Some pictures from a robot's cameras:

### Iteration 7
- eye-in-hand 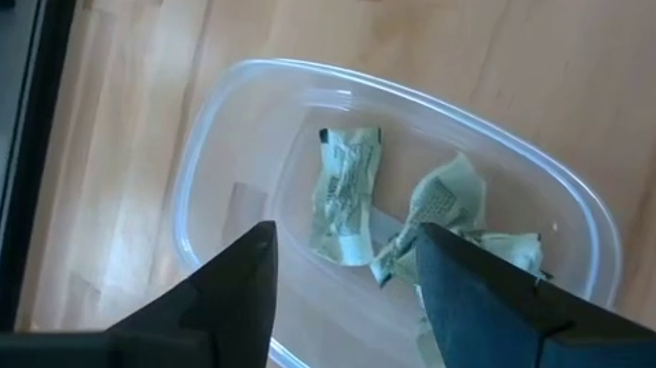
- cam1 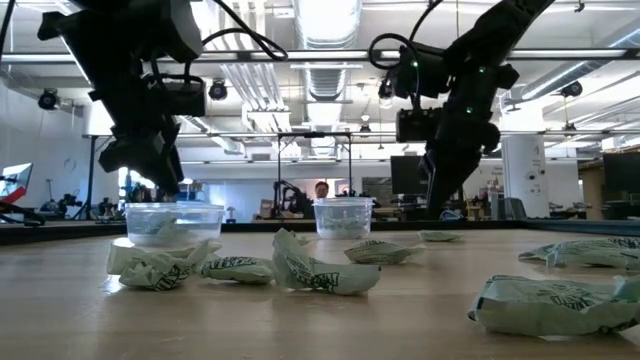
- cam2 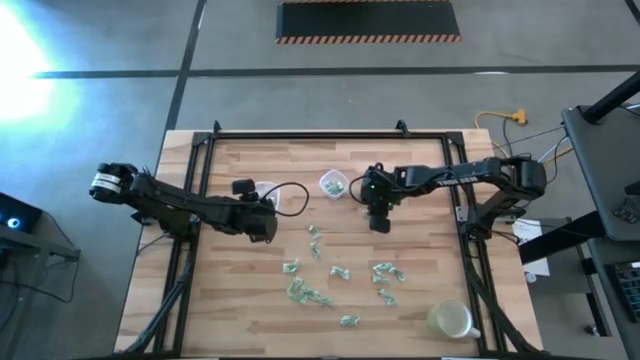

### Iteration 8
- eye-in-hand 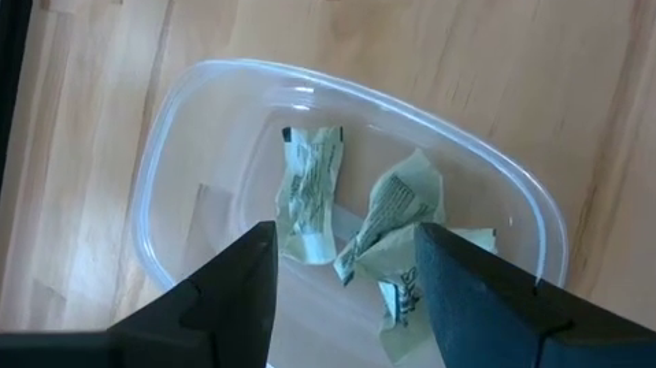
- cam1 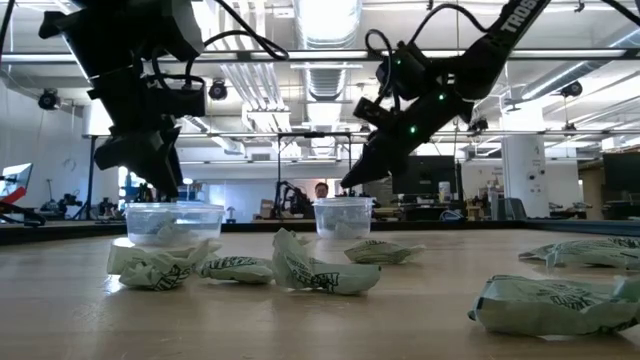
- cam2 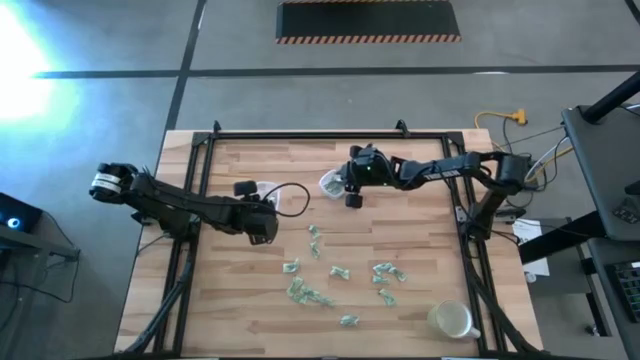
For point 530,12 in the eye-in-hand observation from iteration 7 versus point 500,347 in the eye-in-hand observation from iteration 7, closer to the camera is point 500,347 in the eye-in-hand observation from iteration 7.
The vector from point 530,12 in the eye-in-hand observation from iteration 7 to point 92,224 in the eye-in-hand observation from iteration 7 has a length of 271 millimetres.
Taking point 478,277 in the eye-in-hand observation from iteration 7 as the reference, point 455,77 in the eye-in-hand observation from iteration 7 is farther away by 91 millimetres.
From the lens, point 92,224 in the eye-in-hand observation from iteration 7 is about 281 millimetres away.
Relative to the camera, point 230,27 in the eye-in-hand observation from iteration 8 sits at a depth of 209 millimetres.
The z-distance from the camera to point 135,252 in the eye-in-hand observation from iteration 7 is 259 millimetres.
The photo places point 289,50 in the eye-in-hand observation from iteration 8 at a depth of 194 millimetres.
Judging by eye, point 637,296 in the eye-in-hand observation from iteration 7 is 141 millimetres from the camera.
